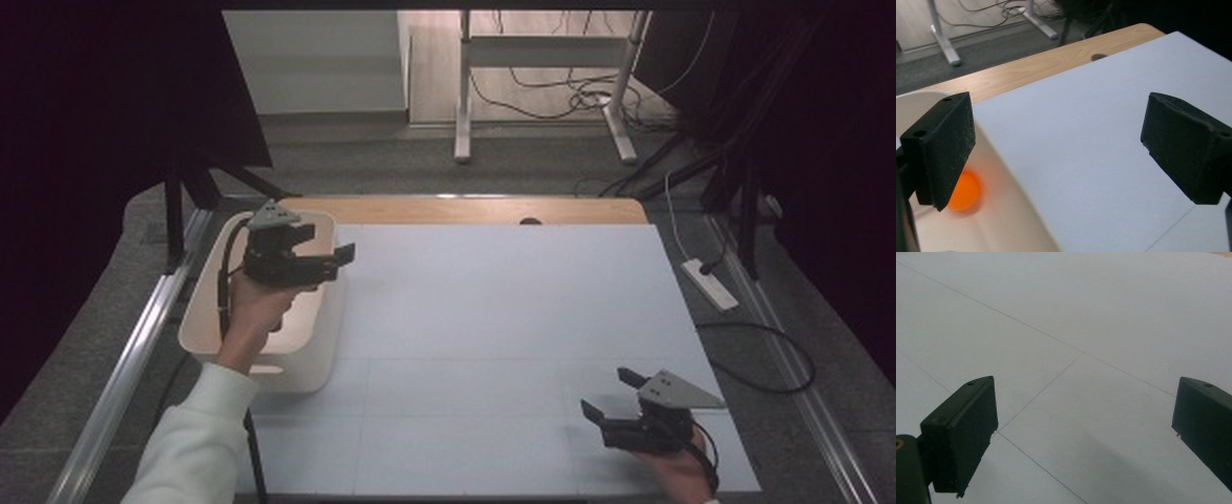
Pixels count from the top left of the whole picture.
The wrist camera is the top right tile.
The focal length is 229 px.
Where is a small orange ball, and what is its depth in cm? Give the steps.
Position in the image: (962, 191)
Edges: (959, 212), (975, 174)
Size in pixels = √((975 - 959)² + (212 - 174)²) = 41 px
Real size ≈ 4.3 cm
Distance = focal length · real size / size in pixels = 229 · 4.3 / 41 = 24.0 cm
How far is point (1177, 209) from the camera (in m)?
0.284
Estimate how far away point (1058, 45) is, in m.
1.793
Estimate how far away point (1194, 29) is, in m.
1.229
